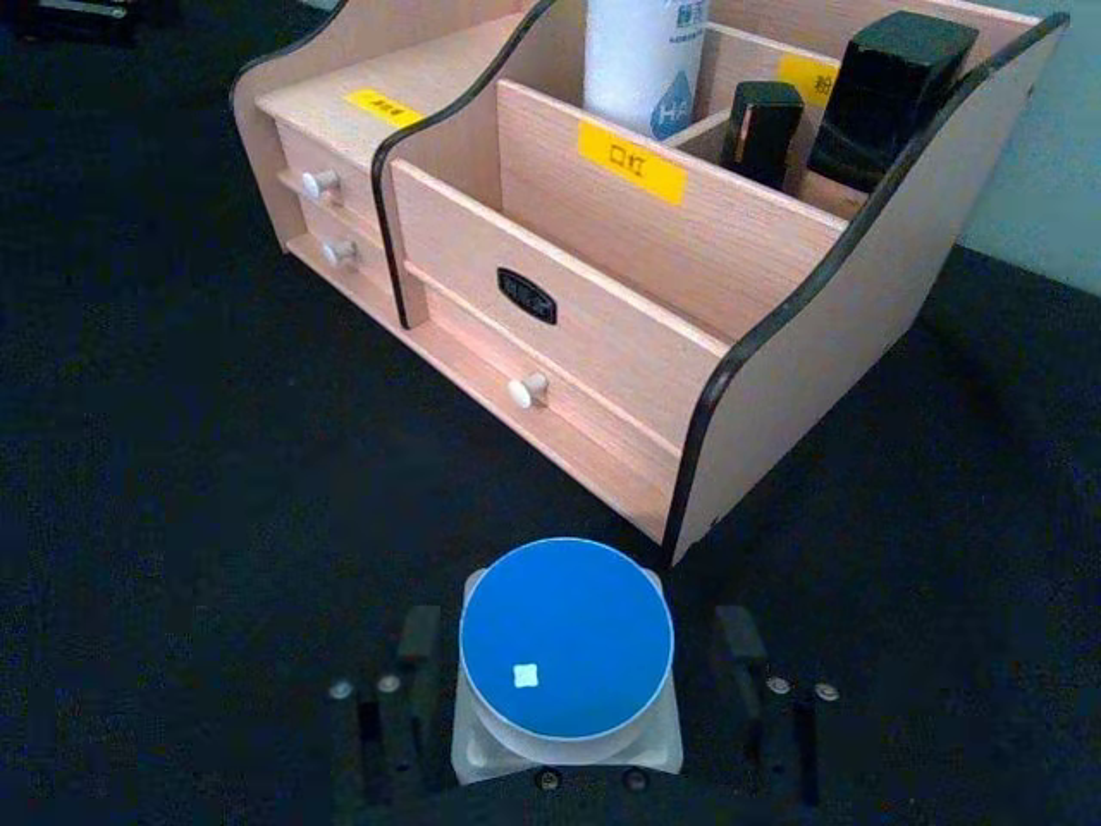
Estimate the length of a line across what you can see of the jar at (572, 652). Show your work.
Real size ≈ 5.1 cm
Edge pixels: (461, 652), (673, 652)
Size in pixels = 673 - 461 = 212 px
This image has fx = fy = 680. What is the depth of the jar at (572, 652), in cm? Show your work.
Distance = focal length · real size / size in pixels = 680 · 5.1 / 212 = 16.4 cm
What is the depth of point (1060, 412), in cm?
29.0
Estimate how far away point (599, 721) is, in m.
0.15
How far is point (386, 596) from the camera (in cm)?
23.7
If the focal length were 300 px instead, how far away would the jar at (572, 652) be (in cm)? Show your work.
Distance = focal length · real size / size in pixels = 300 · 5.1 / 212 = 7.2 cm
